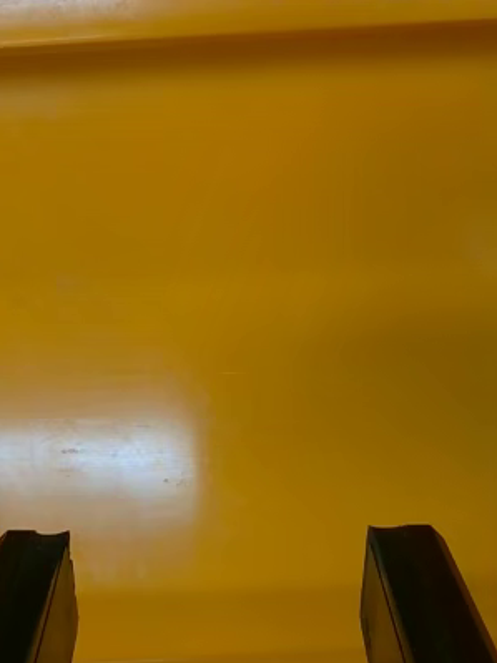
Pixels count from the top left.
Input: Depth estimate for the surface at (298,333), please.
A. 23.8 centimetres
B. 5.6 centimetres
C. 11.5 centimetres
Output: A
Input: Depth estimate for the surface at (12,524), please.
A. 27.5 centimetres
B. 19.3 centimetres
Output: A
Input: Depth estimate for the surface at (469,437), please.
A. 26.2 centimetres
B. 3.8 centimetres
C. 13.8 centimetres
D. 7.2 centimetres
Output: A
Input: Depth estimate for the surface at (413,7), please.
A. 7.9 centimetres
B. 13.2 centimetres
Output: B
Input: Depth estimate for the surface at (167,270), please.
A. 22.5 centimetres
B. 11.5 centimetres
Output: A
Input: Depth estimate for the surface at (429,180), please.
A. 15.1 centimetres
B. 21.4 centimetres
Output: B
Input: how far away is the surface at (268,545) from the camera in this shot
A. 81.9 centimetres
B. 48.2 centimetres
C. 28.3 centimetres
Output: C
